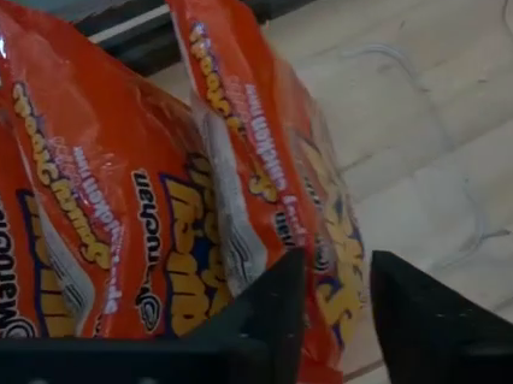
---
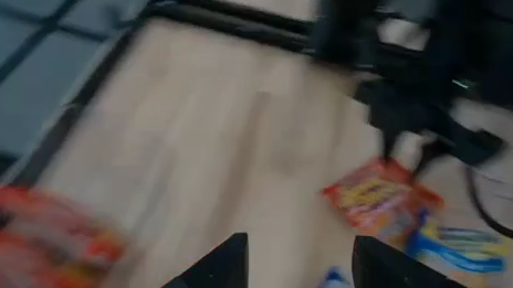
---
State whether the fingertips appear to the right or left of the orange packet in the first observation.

right

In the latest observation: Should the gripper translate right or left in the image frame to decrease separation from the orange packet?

right

